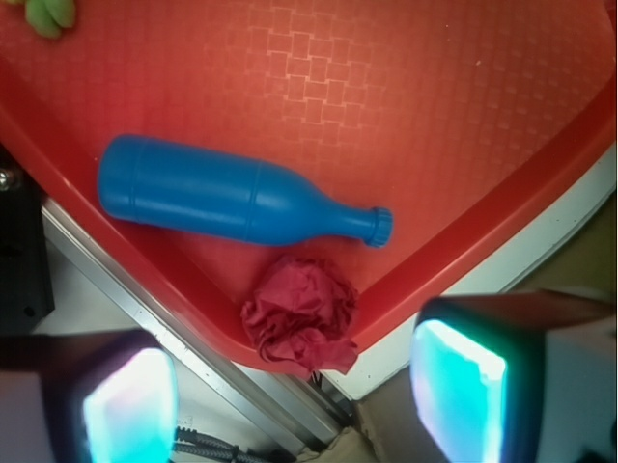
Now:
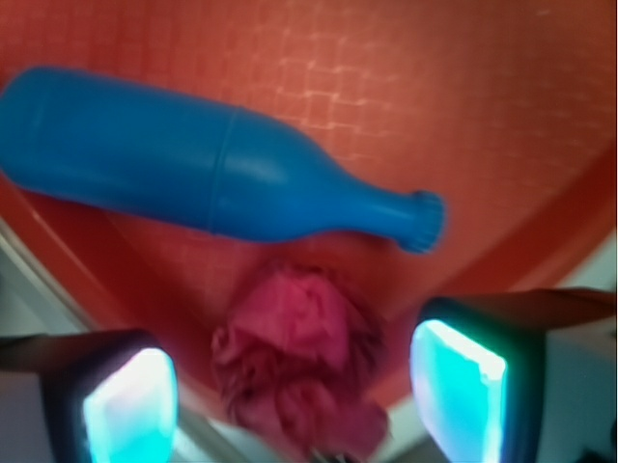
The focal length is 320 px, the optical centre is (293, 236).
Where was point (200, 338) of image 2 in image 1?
[231, 311]
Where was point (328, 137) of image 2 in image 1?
[316, 169]
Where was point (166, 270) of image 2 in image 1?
[205, 265]
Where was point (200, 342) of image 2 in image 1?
[231, 314]
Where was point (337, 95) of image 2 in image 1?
[321, 140]
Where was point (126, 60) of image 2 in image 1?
[173, 119]
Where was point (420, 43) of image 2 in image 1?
[378, 100]
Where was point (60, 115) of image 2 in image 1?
[149, 173]
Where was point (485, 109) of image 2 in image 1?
[426, 143]
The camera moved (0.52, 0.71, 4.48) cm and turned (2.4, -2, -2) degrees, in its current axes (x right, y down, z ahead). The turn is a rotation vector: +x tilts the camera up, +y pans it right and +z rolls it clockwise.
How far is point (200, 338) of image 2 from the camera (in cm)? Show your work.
Same point in image 1: (231, 311)
Lens distortion: small
With the camera's turn undone = (231, 311) rotated by (-2.4, 2, 2) degrees = (239, 323)
Disparity in x = 239 - 200 = 39 px
Pixels from centre = 239 - 293 = -54 px
Depth = (focal length × move right - pixels from centre × move ahead) / disparity = (320 × 0.52 - (-54) × 4.48) / 39 = (166.4 - (-241.92)) / 39 = 408.32 / 39 = 10.5 cm
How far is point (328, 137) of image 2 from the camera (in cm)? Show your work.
Same point in image 1: (316, 169)
Lens distortion: small
With the camera's turn undone = (316, 169) rotated by (-2.4, 2, 2) degrees = (329, 184)
Disparity in y = 184 - 137 = 47 px
Pixels from centre = 184 - 236 = -52 px
Depth = (focal length × move down - pixels from centre × move ahead) / disparity = (320 × 0.71 - (-52) × 4.48) / 47 = (227.2 - (-232.96)) / 47 = 460.16 / 47 = 9.8 cm
